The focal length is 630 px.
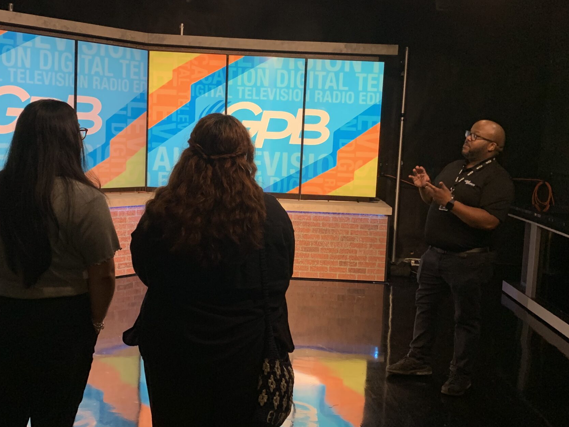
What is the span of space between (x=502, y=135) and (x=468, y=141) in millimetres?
205

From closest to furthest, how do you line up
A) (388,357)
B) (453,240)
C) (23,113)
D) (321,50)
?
(23,113) < (453,240) < (388,357) < (321,50)

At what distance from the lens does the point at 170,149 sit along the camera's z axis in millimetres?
7110

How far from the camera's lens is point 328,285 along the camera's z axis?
6.60 metres

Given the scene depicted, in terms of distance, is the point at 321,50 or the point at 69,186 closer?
the point at 69,186

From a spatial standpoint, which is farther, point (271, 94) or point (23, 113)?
point (271, 94)

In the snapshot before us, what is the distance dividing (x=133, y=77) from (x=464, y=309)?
454 centimetres

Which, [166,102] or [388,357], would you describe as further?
[166,102]

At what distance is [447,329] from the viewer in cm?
526

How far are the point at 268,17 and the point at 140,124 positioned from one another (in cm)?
202

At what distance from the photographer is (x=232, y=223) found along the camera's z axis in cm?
177

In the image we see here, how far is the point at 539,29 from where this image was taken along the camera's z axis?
731 centimetres

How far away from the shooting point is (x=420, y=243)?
7571 mm

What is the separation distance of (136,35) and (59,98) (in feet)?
3.55

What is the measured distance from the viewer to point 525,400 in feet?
12.7

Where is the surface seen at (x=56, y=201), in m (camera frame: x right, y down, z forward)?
(-0.73, -0.04, 2.04)

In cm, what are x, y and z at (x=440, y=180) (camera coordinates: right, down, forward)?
(99, -21, 400)

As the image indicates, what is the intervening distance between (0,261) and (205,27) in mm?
5891

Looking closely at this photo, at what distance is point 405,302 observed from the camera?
6.12m

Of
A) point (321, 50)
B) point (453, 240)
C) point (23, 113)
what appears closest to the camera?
point (23, 113)

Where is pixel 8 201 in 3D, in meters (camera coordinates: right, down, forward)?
(-0.88, -0.04, 2.04)

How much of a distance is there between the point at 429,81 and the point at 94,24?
150 inches

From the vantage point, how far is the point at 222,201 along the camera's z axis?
1.78 m
